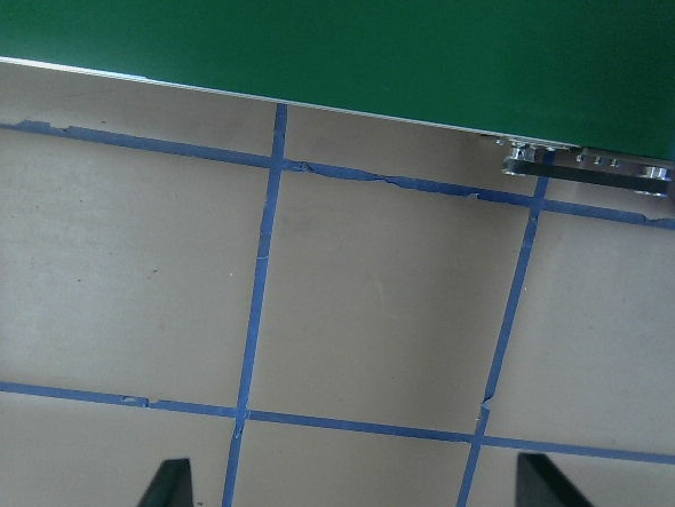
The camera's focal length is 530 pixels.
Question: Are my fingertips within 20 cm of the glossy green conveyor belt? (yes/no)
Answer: No

